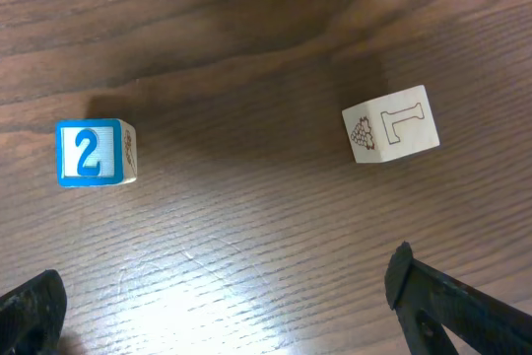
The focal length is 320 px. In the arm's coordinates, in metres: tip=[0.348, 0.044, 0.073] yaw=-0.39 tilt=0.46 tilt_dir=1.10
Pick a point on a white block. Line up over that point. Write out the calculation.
White block: at (390, 123)
Going straight down, the gripper lands at: (213, 244)
Offset right in the picture ≈ 0.083 m
Offset up in the picture ≈ 0.063 m
Picture right, in the arm's axes = (cos(yaw), sin(yaw)) = (cos(-0.39), sin(-0.39)) = (0.925, -0.380)
Picture up, in the arm's axes = (-sin(yaw), cos(yaw)) = (0.380, 0.925)
Move = offset right × picture right + offset up × picture up = 0.083 × (0.925, -0.380) + 0.063 × (0.380, 0.925) = (0.101, 0.027) m
Goal = tip + move = (0.348, 0.044) + (0.101, 0.027) = (0.449, 0.071) m
Length of the move = √(0.101² + 0.027²) = 0.105 m
Lined up to begin with (within 0.02 m)? 0.105 ≥ 0.02, so no
